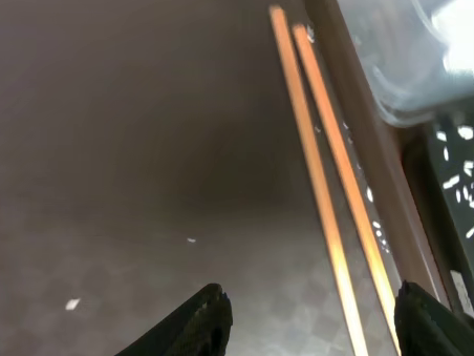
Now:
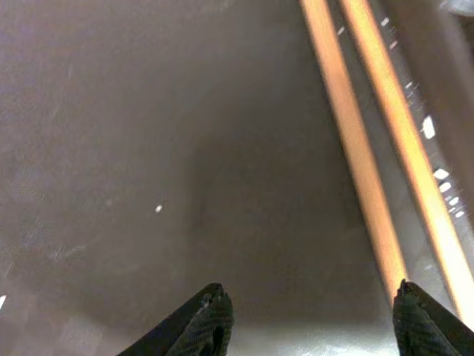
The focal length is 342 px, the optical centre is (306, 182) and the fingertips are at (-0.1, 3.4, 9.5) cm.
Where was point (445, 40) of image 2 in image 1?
[380, 141]
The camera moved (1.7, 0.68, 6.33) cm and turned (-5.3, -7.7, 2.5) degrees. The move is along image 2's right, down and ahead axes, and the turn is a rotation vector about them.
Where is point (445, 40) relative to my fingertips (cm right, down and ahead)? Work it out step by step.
In image 1: (380, 141)
Lens distortion: small
Without the rotation = (380, 141) rotated by (5.3, 7.7, -2.5) degrees = (429, 102)
Shift in y = 102 - 40 = 62 px
Pixels from centre = 102 - 182 = -80 px
Depth = (focal length * move down - pixels from centre * move ahead) / shift = (342 * 0.68 - (-80) * 6.33) / 62 = (232.56 - (-506.4)) / 62 = 738.96 / 62 = 11.9 cm
Right of the camera = (x - centre x) * depth / focal length = (445 - 306) * 11.9 / 342 = 4.8 cm
Down from the camera = (y - centre y) * depth / focal length = (40 - 182) * 11.9 / 342 = -4.9 cm
From the fingertips = (right, down, depth) - fingertips = (4.8, -4.9, 11.9) - (-0.1, 3.4, 9.5) = (4.9, -8.3, 2.4) cm
Between the fingers? no
